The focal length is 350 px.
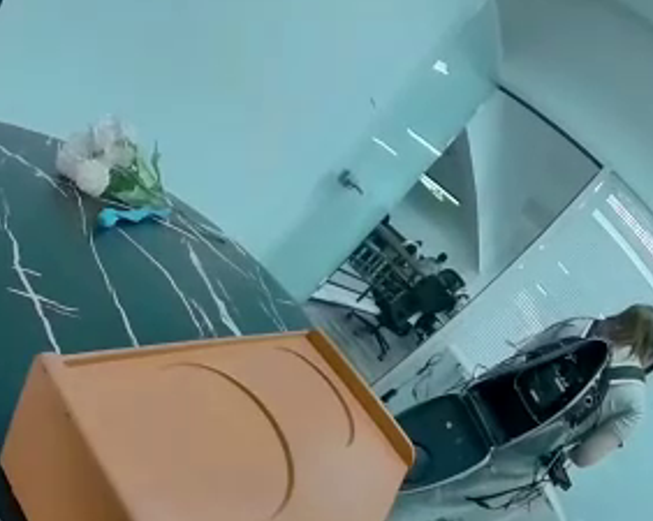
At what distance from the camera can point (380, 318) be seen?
13.119 feet

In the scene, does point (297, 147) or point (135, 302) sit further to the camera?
point (297, 147)

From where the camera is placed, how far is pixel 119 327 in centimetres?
23.7

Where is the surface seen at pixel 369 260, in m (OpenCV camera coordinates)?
(0.458, -0.004, 4.117)

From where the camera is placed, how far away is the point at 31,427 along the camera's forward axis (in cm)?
7.9

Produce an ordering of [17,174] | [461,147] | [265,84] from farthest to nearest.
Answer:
[461,147] → [265,84] → [17,174]

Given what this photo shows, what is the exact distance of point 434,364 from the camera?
2.312 meters

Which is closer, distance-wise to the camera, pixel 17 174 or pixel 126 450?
pixel 126 450

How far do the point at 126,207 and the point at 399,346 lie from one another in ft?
12.532

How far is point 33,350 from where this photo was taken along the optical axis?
15.7 cm

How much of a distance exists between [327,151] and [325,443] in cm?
189.4

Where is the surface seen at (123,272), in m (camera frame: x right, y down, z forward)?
(-0.191, 0.000, 0.309)

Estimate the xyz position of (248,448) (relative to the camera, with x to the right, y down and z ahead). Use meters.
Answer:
(-0.027, 0.072, 0.122)

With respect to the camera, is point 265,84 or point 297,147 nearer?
point 265,84

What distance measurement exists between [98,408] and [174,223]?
0.477m

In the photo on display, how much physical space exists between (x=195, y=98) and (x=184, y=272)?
107.6 centimetres

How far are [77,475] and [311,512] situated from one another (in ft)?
0.313

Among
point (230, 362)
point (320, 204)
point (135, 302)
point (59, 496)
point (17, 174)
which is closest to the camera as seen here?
point (59, 496)

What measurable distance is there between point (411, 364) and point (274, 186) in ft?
5.013

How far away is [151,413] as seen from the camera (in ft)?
0.335

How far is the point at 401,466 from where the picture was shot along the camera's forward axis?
0.691 feet

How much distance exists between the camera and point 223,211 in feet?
5.476

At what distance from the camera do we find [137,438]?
91 mm
